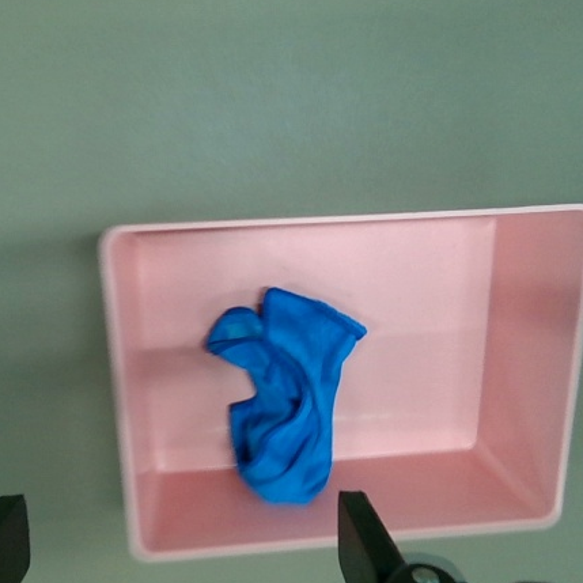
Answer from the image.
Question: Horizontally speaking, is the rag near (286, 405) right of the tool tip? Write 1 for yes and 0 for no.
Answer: 1

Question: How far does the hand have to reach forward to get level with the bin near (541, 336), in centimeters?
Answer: about 22.9 centimeters

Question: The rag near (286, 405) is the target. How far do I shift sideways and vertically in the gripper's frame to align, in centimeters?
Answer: 6.8 centimeters right, then 4.7 centimeters down

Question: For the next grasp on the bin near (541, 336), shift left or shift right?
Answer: right

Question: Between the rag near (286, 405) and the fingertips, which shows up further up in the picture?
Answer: the rag near (286, 405)

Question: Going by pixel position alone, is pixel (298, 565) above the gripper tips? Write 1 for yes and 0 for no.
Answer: 0

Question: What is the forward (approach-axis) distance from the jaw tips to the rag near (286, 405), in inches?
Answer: about 10.1 inches

